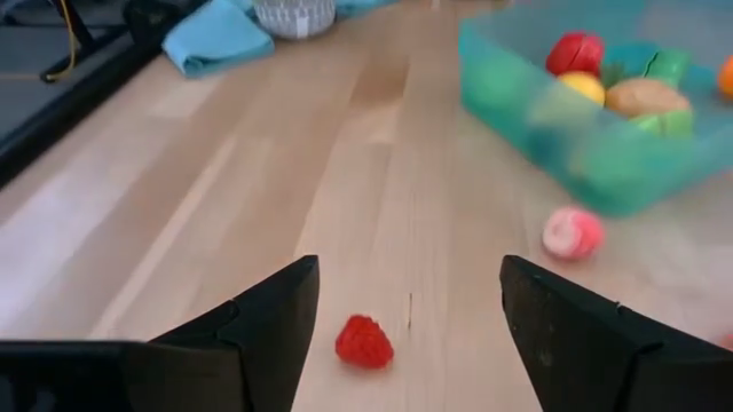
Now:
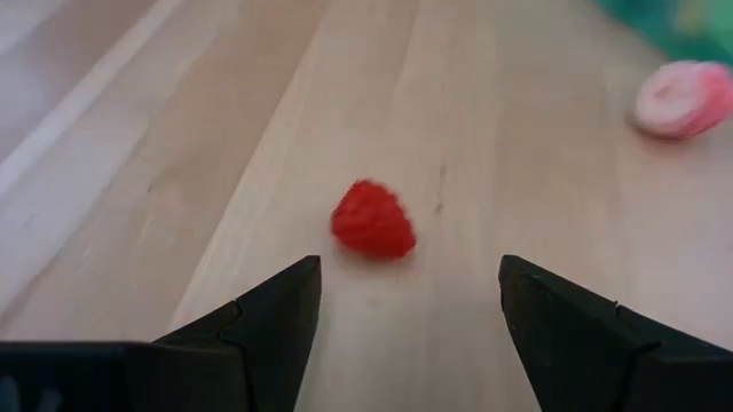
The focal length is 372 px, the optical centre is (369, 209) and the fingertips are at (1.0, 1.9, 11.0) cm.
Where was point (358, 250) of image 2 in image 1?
[354, 365]
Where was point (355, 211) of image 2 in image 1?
[350, 338]
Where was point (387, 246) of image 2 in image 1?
[373, 361]
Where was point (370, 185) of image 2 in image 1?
[360, 319]
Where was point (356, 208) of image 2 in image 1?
[351, 336]
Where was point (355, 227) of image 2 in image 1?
[351, 350]
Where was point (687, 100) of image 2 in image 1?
[570, 235]
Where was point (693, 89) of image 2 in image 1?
[571, 228]
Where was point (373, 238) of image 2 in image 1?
[364, 357]
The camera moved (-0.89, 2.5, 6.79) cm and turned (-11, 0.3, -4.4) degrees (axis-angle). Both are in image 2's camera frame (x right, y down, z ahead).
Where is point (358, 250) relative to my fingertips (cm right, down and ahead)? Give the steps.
Match in image 1: (354, 365)
Lens distortion: small
With the camera's turn undone = (354, 365) rotated by (11, -0.3, 4.4) degrees = (344, 285)
Parallax in y = 285 - 250 = 35 px
Pixels from centre = 285 - 209 = 76 px
Depth = (focal length * move down - pixels from centre * move ahead) / parallax = (372 * 2.5 - 76 * 6.79) / 35 = (930 - 516.04) / 35 = 413.96 / 35 = 11.8 cm
Right of the camera = (x - centre x) * depth / focal length = (358 - 369) * 11.8 / 372 = -0.3 cm
Down from the camera = (y - centre y) * depth / focal length = (250 - 209) * 11.8 / 372 = 1.3 cm
From the fingertips = (right, down, depth) - fingertips = (-0.3, 1.3, 11.8) - (1.0, 1.9, 11.0) = (-1.3, -0.6, 0.8) cm
If I closed now, would that point be between the fingertips? maybe
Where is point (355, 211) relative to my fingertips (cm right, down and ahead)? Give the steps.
Match in image 1: (350, 338)
Lens distortion: small
With the camera's turn undone = (350, 338) rotated by (11, -0.3, 4.4) degrees = (342, 260)
Parallax in y = 260 - 211 = 49 px
Pixels from centre = 260 - 209 = 51 px
Depth = (focal length * move down - pixels from centre * move ahead) / parallax = (372 * 2.5 - 51 * 6.79) / 49 = (930 - 346.29) / 49 = 583.71 / 49 = 11.9 cm
Right of the camera = (x - centre x) * depth / focal length = (355 - 369) * 11.9 / 372 = -0.4 cm
Down from the camera = (y - centre y) * depth / focal length = (211 - 209) * 11.9 / 372 = 0.1 cm
From the fingertips = (right, down, depth) - fingertips = (-0.4, 0.1, 11.9) - (1.0, 1.9, 11.0) = (-1.4, -1.8, 0.9) cm
If I closed now, would that point be between the fingertips? no
